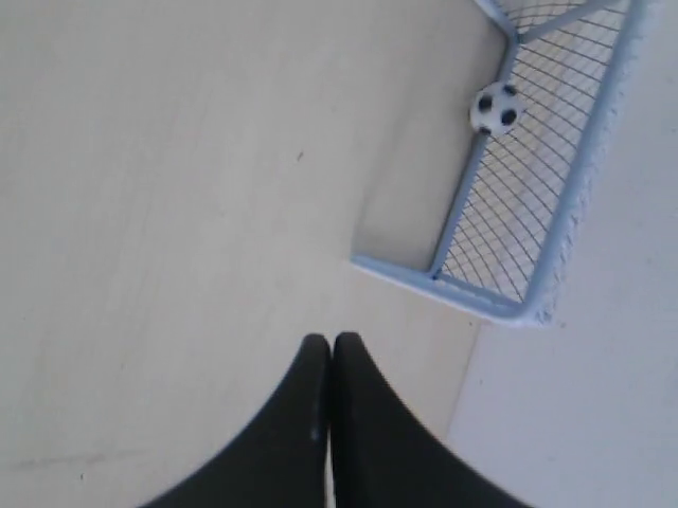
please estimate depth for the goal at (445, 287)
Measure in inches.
That's 11.4 in.
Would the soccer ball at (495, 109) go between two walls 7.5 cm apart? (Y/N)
Y
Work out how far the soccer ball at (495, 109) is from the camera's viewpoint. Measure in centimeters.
Its depth is about 38.1 cm.
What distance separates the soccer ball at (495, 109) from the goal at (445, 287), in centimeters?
It's about 16.0 cm.
